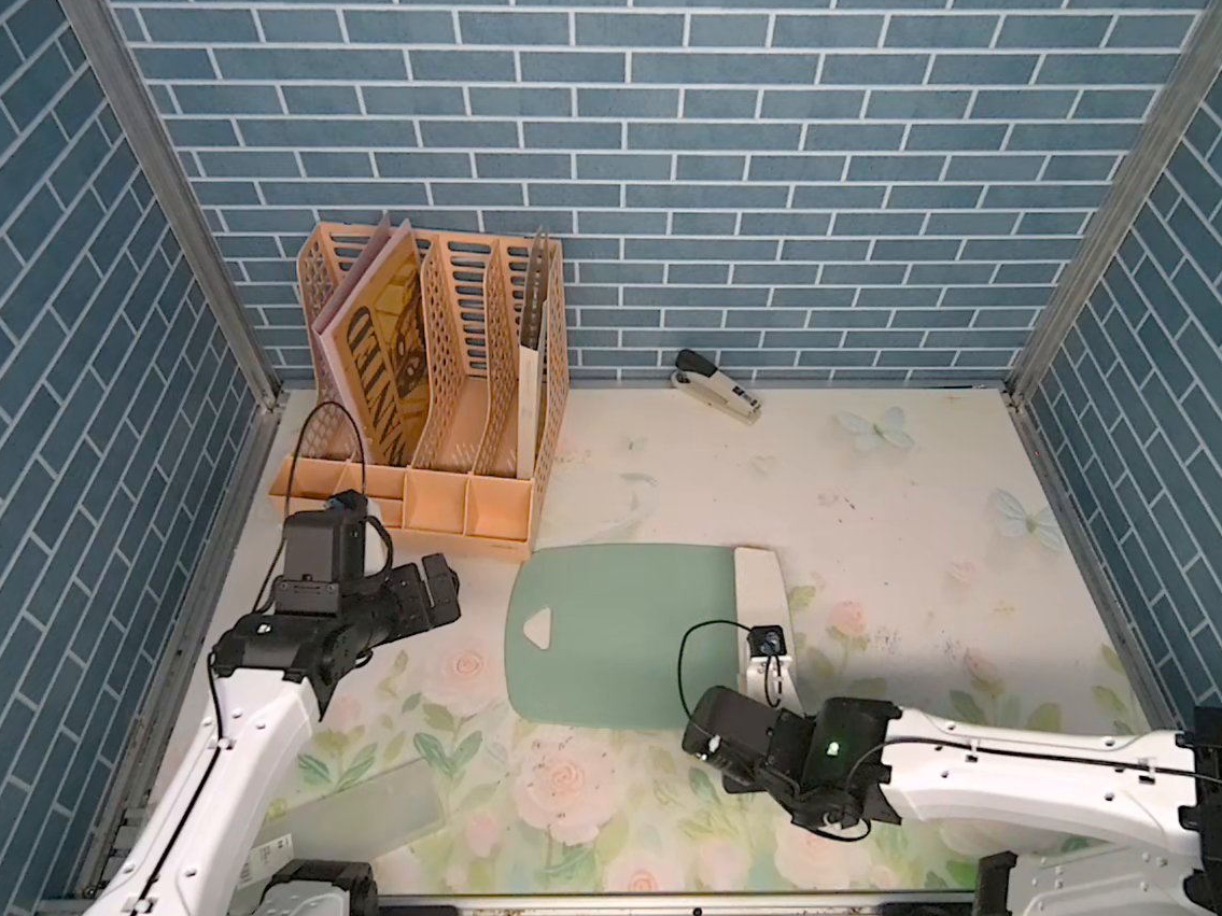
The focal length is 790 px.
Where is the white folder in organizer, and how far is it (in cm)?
(528, 354), 85.2 cm
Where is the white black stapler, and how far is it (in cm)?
(693, 374), 119.7 cm
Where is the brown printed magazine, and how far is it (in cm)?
(373, 334), 95.4 cm
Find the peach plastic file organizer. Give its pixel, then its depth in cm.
(460, 484), 99.8 cm
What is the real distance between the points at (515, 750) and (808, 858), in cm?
32.6
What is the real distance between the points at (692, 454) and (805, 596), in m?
0.266
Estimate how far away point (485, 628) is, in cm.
97.7
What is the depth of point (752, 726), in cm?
61.9
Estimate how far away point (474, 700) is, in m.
0.919
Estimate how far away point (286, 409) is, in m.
1.210
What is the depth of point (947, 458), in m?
1.157
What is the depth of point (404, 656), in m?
0.944
